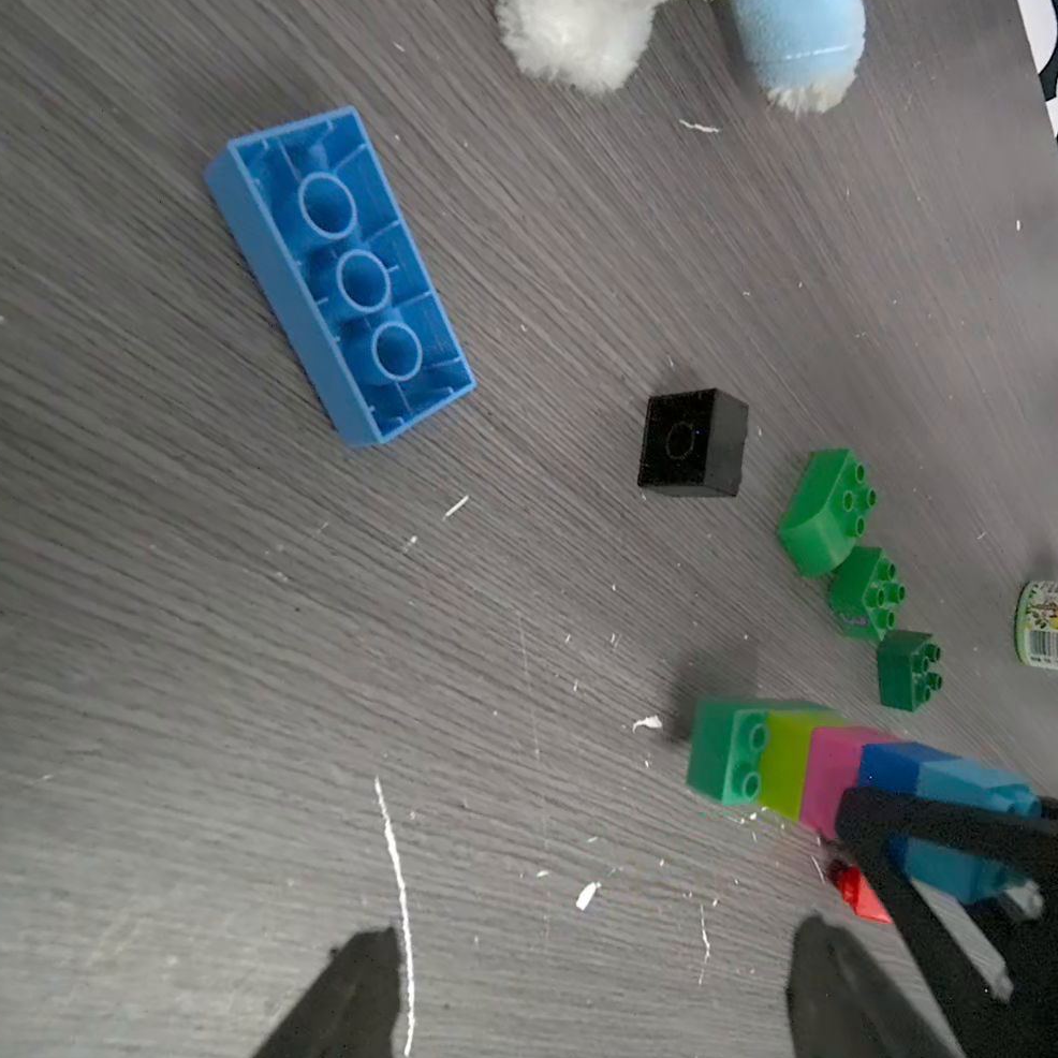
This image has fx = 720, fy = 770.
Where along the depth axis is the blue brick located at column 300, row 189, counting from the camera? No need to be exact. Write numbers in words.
Sixteen centimetres
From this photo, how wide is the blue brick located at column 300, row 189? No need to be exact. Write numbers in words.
Four centimetres
